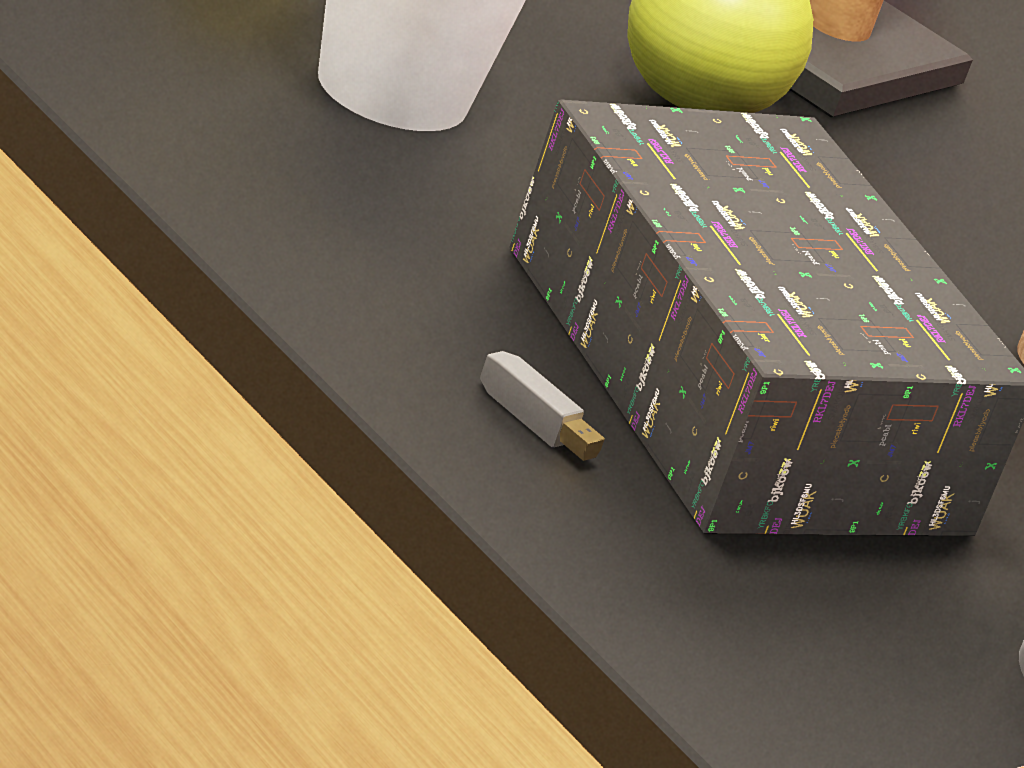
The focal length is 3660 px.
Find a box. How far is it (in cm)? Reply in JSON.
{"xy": [768, 323], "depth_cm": 115.3}
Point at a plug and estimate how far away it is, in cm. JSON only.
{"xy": [539, 404], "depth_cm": 117.2}
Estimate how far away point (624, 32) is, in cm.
146.1
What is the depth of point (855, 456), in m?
1.159
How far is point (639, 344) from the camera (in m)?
1.193
